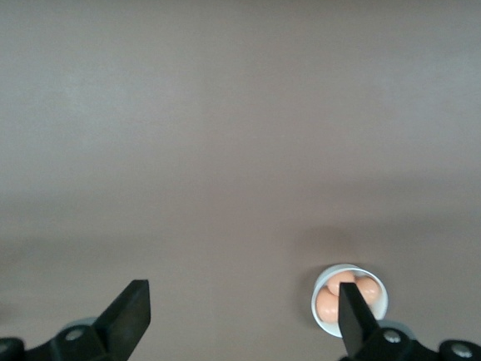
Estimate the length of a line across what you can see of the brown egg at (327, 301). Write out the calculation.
Physical size ~ 5.0 cm
Opposite edges: (327, 289), (327, 322)
Apparent size = 322 - 289 = 33 px
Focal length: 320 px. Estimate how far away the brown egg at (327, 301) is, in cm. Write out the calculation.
Distance from the camera = focal length * physical size / apparent size = 320 * 5.0 / 33 = 48.5 cm
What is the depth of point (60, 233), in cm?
52.4
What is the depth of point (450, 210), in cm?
54.2
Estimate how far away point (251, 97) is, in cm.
50.7
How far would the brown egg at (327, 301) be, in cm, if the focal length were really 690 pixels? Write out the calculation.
Distance from the camera = focal length * physical size / apparent size = 690 * 5.0 / 33 = 104.5 cm
